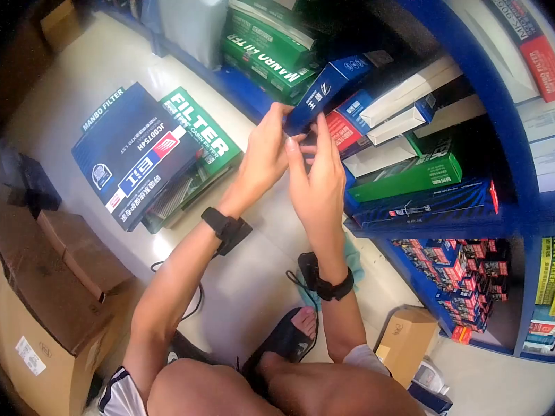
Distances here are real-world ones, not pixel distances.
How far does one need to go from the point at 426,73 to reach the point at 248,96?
0.429m

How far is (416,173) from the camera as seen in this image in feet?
1.045

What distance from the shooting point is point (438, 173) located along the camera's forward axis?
26.7 cm

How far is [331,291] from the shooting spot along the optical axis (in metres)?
0.294

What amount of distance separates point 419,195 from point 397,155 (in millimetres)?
109

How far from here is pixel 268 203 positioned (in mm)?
562

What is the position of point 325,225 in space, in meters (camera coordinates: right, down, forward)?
(0.061, 0.022, 0.264)

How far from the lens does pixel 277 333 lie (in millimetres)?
514

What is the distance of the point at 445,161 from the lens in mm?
246

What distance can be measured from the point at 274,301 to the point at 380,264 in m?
0.373

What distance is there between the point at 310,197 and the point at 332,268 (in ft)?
0.339

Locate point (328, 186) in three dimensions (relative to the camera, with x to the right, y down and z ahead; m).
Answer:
(0.063, -0.027, 0.259)

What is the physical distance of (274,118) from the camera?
0.282 meters

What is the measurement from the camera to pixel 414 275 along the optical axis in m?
0.592

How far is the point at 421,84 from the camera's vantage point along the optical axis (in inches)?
7.37

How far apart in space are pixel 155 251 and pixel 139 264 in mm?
62

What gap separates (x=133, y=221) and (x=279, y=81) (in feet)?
1.264

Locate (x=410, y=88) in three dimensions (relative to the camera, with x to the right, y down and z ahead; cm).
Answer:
(16.8, -15.6, 20.4)
